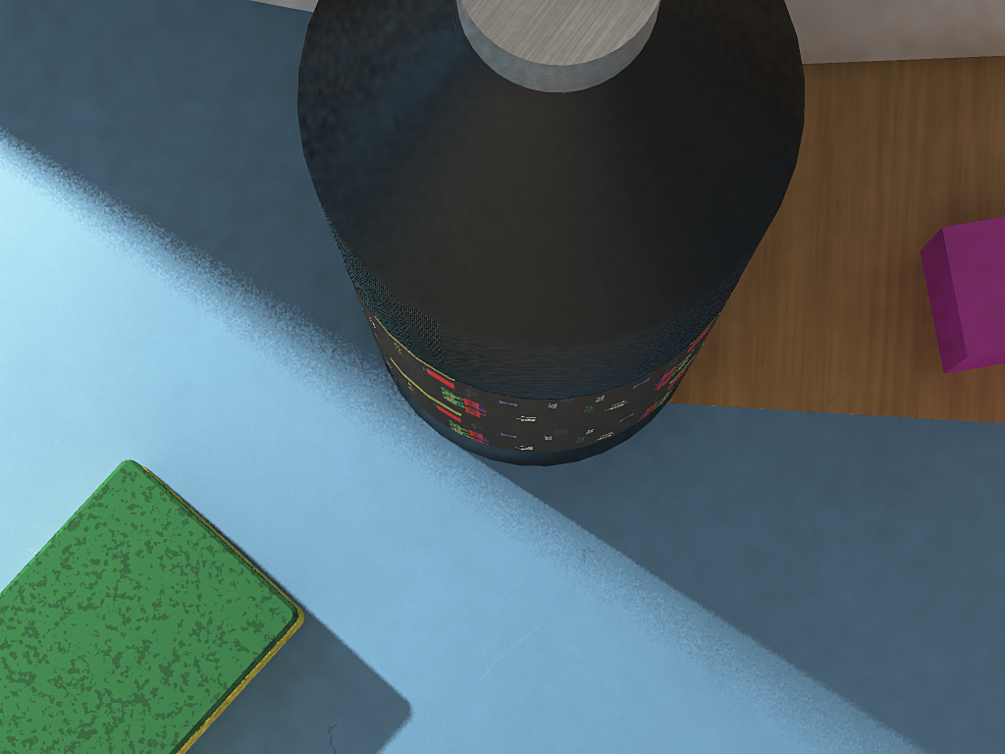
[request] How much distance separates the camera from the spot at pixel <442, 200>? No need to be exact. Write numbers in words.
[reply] Thirty-nine centimetres
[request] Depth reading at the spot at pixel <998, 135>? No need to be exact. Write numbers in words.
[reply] Sixty-five centimetres
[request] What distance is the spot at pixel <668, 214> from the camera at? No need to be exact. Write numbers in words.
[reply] Thirty-nine centimetres
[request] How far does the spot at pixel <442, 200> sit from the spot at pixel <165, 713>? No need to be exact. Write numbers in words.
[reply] Twenty-six centimetres
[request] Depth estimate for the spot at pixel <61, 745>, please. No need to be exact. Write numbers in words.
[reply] Sixty-one centimetres
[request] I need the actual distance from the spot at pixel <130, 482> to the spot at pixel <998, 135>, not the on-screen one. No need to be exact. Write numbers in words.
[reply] Twenty-five centimetres
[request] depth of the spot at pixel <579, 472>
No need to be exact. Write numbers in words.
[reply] Sixty-four centimetres
